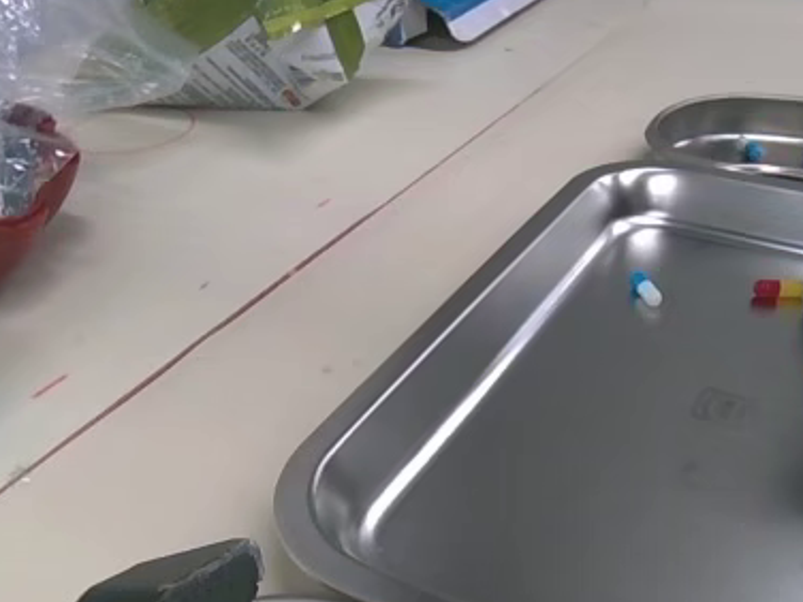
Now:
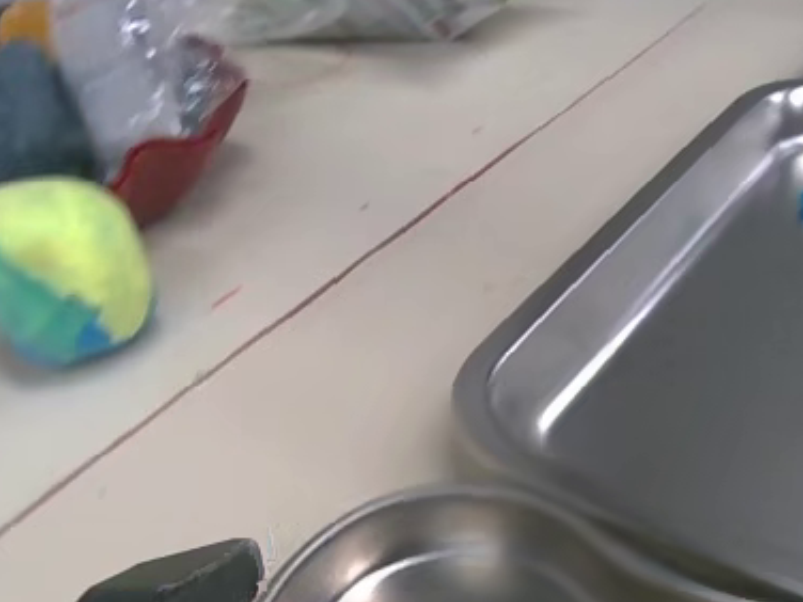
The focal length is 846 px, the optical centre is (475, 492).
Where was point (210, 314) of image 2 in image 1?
[32, 405]
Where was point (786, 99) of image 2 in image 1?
[617, 181]
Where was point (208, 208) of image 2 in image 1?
[37, 286]
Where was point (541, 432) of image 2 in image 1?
[365, 533]
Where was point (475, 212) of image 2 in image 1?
[314, 292]
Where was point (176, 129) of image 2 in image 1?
out of view
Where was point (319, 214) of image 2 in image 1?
[155, 294]
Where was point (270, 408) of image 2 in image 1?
[89, 509]
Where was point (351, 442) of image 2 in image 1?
[173, 546]
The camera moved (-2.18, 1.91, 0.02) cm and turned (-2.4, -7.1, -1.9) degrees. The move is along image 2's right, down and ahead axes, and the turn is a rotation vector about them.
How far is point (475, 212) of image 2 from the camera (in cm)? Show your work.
In image 1: (314, 292)
Lens distortion: small
Corrected for the turn = (314, 292) rotated by (2.4, 7.1, 1.9) degrees = (427, 254)
Disparity in x = 427 - 475 = -48 px
Pixels from centre = 427 - 475 = -48 px
Depth = (focal length * move right - pixels from centre * move ahead) / disparity = (846 * (-2.18) - (-48) * 0.02) / (-48) = (-1844.28 - (-0.96)) / (-48) = -1843.32 / (-48) = 38.4 cm
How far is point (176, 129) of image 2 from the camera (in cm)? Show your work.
In image 1: out of view, so can't triangulate
Depth by eye: about 37.4 cm
